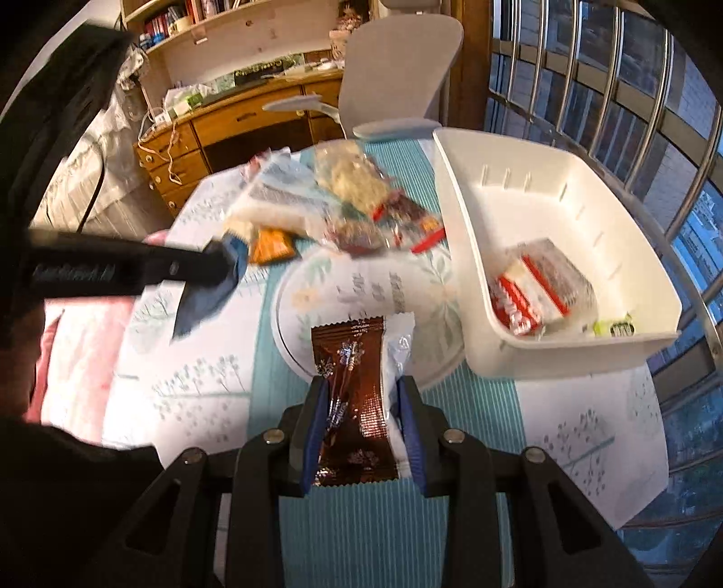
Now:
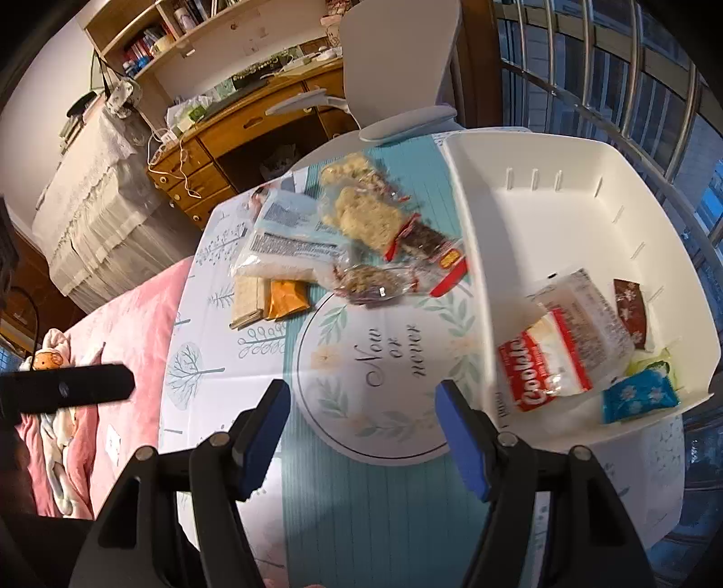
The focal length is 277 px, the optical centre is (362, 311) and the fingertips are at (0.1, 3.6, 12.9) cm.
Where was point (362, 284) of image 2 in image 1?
[352, 230]
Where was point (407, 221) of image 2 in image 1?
[393, 193]
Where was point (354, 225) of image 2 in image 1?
[348, 186]
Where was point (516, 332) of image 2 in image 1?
[494, 276]
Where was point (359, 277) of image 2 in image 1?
[351, 223]
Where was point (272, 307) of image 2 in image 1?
[258, 252]
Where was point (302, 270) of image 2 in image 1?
[294, 217]
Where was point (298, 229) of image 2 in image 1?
[293, 186]
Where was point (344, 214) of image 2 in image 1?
[339, 177]
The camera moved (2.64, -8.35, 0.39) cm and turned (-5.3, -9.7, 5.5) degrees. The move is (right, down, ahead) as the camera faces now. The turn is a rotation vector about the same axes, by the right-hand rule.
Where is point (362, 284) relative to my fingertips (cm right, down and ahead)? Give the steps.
In image 1: (352, 230)
Lens distortion: small
With the camera's turn undone = (352, 230) rotated by (5.3, 9.7, -5.5) degrees = (390, 200)
Shift in y = 200 - 284 = -84 px
Pixels from centre = 200 - 311 = -111 px
Depth = (focal length × move down - pixels from centre × move ahead) / shift = (277 × (-8.35) - (-111) × 0.39) / (-84) = (-2312.95 - (-43.29)) / (-84) = -2269.66 / (-84) = 27.0 cm
Right of the camera = (x - centre x) × depth / focal length = (362 - 362) × 27.0 / 277 = 0.0 cm
Down from the camera = (y - centre y) × depth / focal length = (284 - 311) × 27.0 / 277 = -2.6 cm
From the fingertips = (right, down, depth) - fingertips = (0.0, -2.6, 27.0) - (0.1, 3.6, 12.9) = (-0.1, -6.2, 14.1) cm
Between the fingers? no
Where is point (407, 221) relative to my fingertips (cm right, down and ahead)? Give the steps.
In image 1: (393, 193)
Lens distortion: too large to triangulate
Depth ≈ 30.0 cm
Right of the camera ≈ 5.1 cm
Down from the camera ≈ -10.2 cm
From the fingertips = (right, down, depth) - fingertips = (5.1, -10.2, 30.0) - (0.1, 3.6, 12.9) = (5.0, -13.8, 17.1) cm
Between the fingers? no
